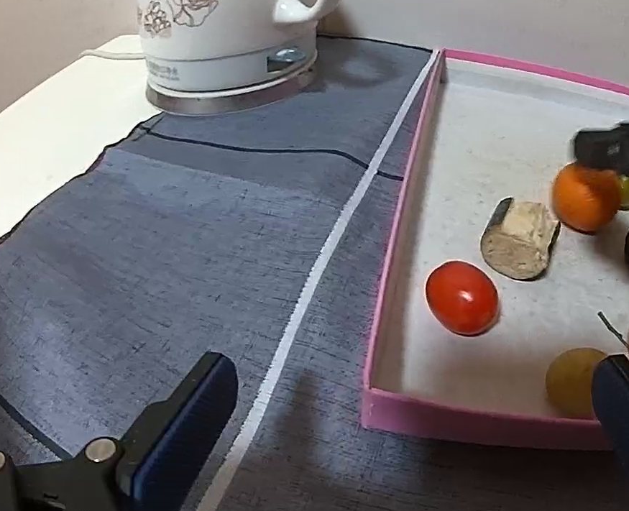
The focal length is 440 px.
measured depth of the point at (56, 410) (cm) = 14.8
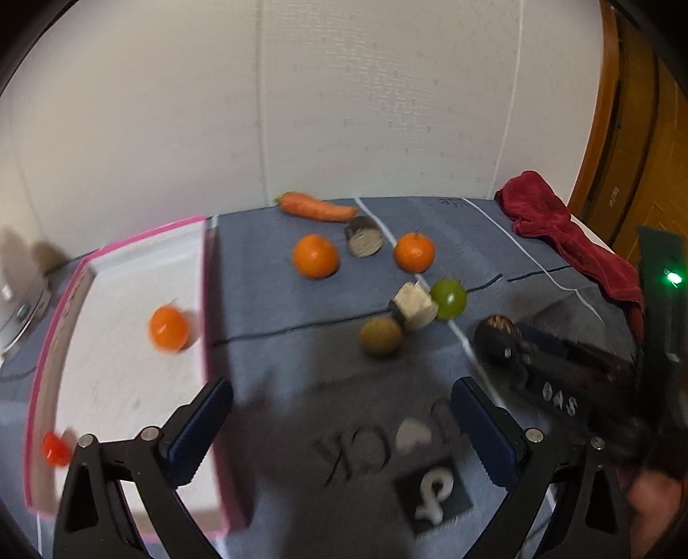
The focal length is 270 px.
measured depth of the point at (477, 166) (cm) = 37.1
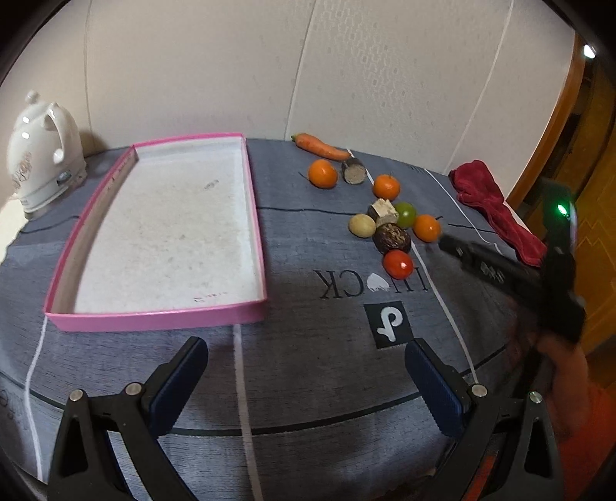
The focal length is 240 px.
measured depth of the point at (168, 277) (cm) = 17.5
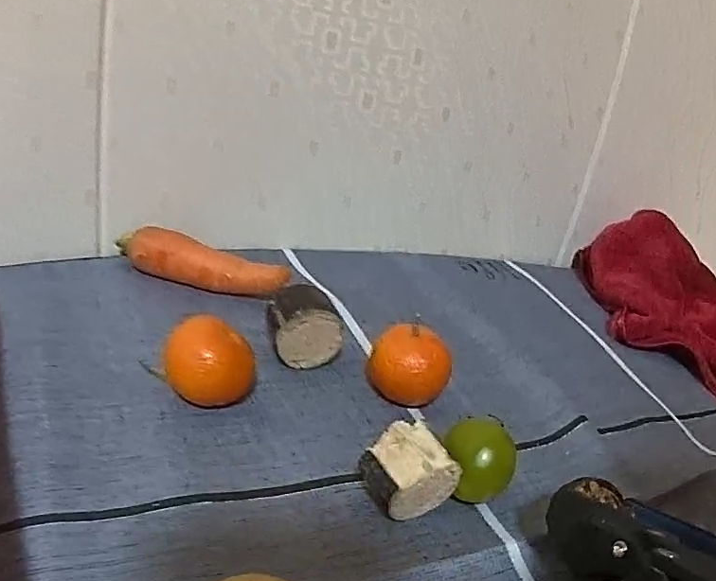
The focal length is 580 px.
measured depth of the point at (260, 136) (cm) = 36.3
